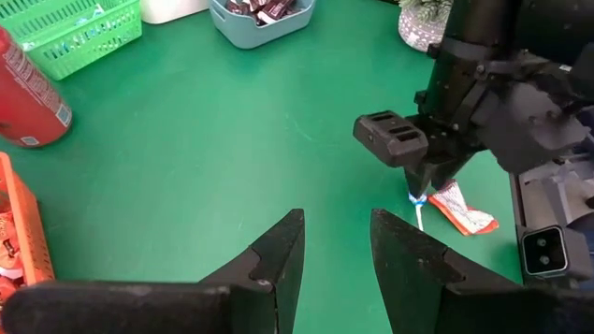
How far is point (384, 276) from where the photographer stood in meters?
0.087

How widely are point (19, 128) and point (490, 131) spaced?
0.412m

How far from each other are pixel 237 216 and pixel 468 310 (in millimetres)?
273

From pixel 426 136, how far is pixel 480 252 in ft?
0.536

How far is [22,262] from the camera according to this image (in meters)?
0.212

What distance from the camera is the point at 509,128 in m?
0.207

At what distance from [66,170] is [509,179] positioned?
1.653 ft

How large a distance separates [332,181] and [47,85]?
30.2 cm

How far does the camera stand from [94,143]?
330mm

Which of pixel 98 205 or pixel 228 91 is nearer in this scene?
pixel 98 205

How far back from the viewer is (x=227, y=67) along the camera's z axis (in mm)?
410

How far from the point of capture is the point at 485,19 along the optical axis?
197 mm

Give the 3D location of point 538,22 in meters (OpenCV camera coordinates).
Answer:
(0.133, -0.079, 0.165)

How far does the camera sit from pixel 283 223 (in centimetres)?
9.0

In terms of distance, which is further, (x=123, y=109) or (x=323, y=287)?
(x=123, y=109)

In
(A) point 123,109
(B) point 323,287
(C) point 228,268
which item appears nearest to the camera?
(C) point 228,268

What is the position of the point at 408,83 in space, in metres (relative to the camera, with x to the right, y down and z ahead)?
(0.160, -0.120, 0.435)

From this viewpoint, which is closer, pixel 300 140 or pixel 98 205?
pixel 98 205

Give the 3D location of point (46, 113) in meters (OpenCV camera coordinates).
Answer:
(-0.246, -0.052, 0.297)

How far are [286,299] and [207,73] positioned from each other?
1.258ft

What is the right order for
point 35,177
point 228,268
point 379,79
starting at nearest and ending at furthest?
point 228,268, point 35,177, point 379,79

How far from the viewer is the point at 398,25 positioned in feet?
1.560

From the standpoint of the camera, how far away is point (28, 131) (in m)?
0.294
